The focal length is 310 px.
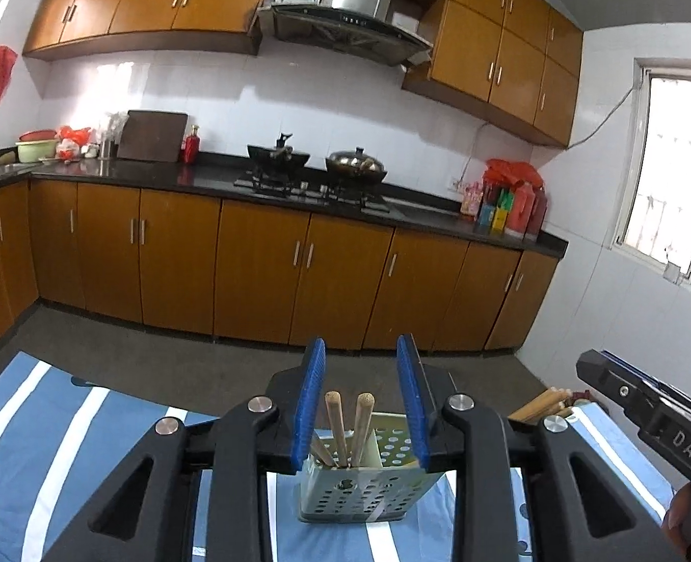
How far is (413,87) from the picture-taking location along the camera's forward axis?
5.077 ft

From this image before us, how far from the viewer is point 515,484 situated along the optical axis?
1.168 feet

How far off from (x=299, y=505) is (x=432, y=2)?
2187 mm

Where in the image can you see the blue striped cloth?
[58,449]

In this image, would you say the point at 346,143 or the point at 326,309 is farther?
the point at 346,143

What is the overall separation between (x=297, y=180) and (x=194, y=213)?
53.5 centimetres

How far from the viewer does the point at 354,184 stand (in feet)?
5.01

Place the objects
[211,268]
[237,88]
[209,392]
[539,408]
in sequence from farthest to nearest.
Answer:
[237,88], [211,268], [209,392], [539,408]

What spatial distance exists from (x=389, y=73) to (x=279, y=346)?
1687 mm

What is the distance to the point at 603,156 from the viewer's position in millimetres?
1313

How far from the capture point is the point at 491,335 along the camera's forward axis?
70.65 inches

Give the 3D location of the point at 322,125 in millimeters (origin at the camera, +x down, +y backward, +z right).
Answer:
(-884, -1646, -141)

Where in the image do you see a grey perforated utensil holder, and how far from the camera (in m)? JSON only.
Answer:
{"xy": [359, 492], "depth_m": 0.253}

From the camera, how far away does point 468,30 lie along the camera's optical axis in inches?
46.90

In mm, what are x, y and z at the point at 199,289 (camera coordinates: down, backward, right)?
(44, -1325, -664)

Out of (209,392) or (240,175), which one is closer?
(209,392)

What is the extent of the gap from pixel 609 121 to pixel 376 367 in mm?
2061

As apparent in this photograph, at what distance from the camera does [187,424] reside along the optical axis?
0.36 m

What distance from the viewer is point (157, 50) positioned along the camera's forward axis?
1.23m
